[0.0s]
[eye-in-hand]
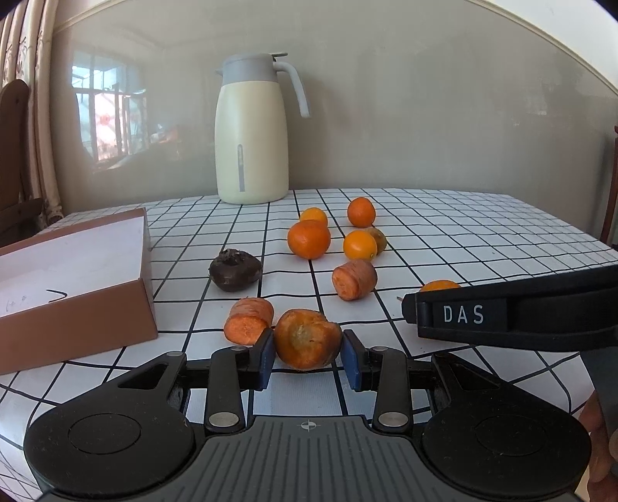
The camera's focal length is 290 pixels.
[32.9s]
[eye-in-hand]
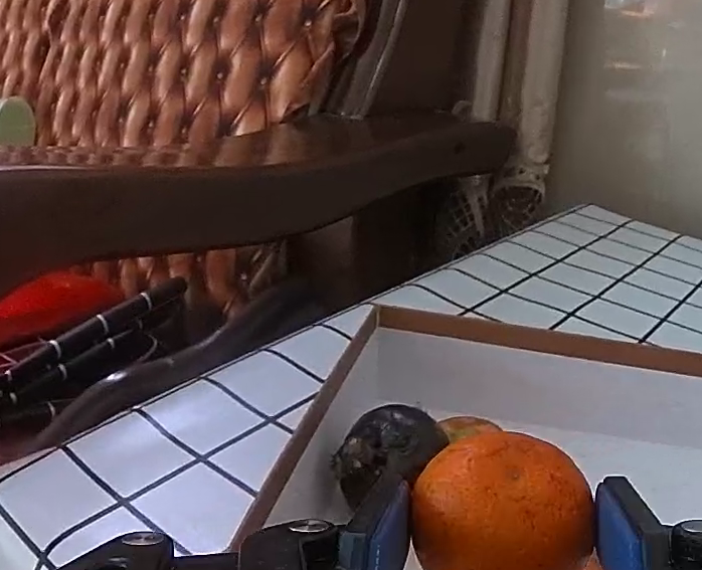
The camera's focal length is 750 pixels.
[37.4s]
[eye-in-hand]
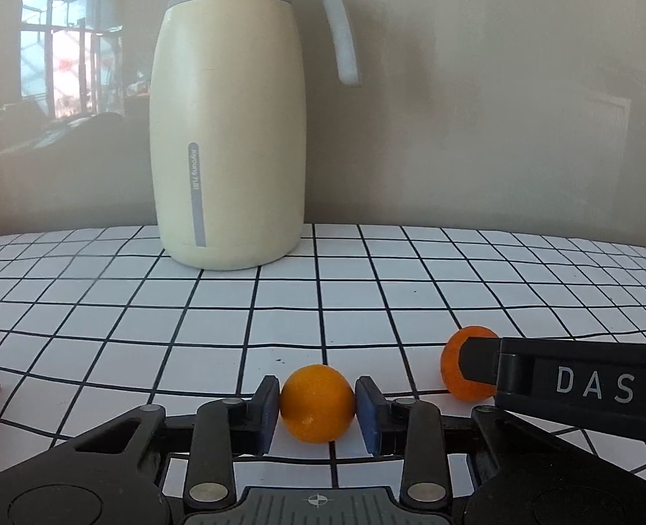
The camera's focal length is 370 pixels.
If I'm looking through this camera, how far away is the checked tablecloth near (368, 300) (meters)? 0.26
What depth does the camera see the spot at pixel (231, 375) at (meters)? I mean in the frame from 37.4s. 0.19
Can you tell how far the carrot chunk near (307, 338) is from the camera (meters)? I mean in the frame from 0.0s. 0.13
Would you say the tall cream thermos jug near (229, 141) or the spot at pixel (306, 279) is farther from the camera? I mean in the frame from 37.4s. spot at pixel (306, 279)
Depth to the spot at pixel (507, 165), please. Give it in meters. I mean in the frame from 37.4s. 0.39
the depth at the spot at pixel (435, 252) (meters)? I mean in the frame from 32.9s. 0.66
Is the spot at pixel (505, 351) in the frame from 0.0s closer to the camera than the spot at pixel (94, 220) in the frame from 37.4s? yep
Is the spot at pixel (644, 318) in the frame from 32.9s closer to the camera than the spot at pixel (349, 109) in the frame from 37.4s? nope
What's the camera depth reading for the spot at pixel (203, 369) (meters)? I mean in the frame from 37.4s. 0.19
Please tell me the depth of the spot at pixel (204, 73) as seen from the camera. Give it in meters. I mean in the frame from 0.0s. 0.47
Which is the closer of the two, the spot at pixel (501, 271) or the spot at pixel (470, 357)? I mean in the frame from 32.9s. spot at pixel (470, 357)
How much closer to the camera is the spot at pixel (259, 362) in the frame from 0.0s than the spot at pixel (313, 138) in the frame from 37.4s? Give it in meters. 0.27
